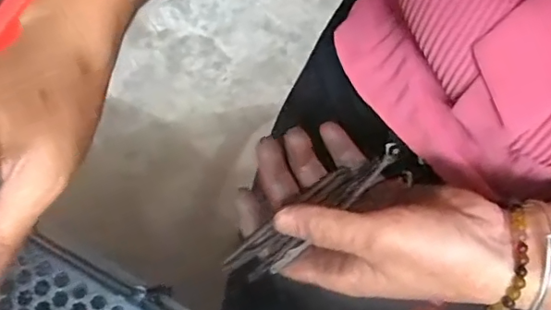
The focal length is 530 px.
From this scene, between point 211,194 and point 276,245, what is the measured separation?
66.2cm

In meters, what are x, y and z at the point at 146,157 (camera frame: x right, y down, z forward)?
(-0.232, 0.004, 0.947)

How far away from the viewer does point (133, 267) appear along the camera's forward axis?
2.783 ft

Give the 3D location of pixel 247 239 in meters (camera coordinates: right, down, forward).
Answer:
(-0.015, 0.045, 0.282)

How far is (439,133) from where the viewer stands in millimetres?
359

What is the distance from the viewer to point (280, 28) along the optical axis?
108.2 cm

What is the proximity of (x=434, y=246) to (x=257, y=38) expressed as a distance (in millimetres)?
876

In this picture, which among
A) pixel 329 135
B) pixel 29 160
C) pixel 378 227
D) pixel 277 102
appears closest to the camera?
pixel 29 160

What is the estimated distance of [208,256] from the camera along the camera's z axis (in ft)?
2.868

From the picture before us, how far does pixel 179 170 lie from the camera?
0.948m

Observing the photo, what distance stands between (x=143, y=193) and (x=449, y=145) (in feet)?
2.162

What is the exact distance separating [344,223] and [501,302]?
0.275ft

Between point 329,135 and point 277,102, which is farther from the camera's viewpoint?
point 277,102

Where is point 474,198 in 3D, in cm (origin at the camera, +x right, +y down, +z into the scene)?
(10.5, 2.3, 27.8)

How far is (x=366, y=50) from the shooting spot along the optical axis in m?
0.377

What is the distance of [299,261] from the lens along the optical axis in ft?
0.923

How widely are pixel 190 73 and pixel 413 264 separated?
85.3 centimetres

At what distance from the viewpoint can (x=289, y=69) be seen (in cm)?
104.4

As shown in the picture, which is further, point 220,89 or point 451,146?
point 220,89

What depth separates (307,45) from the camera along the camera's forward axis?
1.072m

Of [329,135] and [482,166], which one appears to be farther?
[482,166]

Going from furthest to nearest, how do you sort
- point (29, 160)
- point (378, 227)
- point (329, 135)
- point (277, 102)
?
point (277, 102), point (329, 135), point (378, 227), point (29, 160)

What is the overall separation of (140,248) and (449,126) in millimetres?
639
